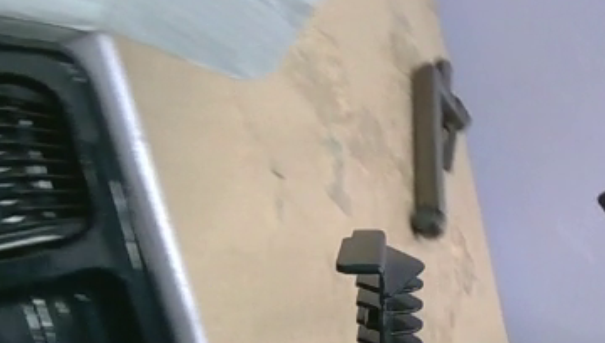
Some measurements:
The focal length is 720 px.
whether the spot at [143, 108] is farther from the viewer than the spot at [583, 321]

No.

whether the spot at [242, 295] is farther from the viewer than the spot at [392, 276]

Yes.

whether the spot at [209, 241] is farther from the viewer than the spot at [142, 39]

Yes.

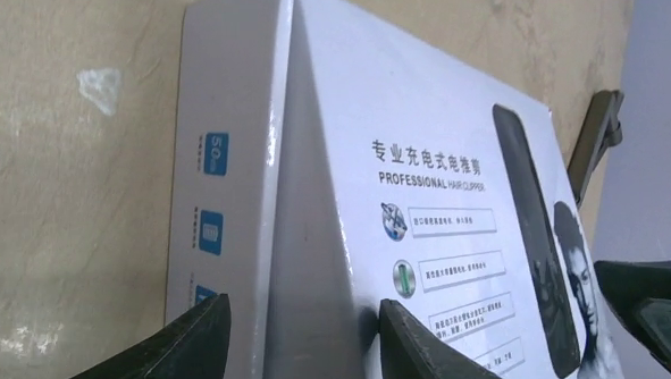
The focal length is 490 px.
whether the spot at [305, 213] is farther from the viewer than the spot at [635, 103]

No.

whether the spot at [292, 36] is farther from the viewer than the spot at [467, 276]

No.

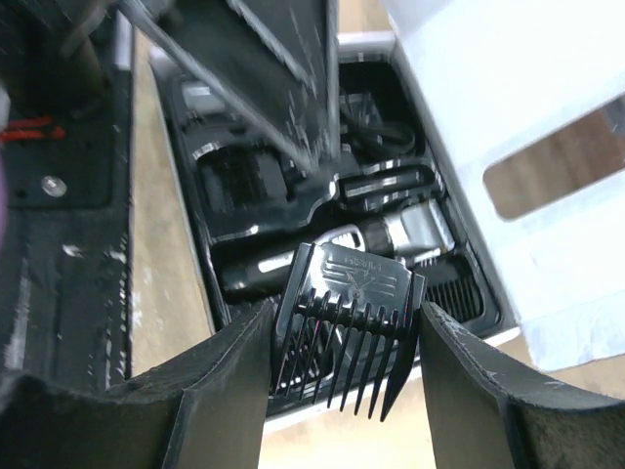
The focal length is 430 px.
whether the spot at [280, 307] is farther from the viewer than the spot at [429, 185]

No.

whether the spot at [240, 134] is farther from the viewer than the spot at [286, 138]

Yes.

